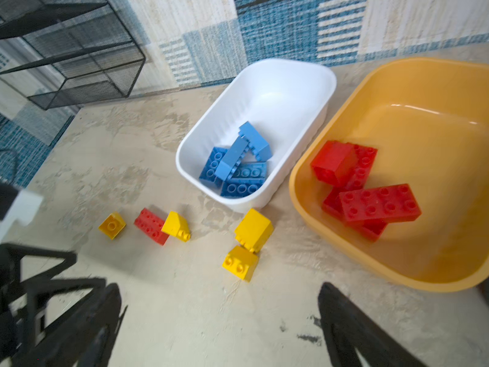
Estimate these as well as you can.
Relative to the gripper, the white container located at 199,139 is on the left.
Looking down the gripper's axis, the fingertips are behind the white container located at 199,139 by 0.280 m.
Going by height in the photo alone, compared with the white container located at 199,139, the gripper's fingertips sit lower.
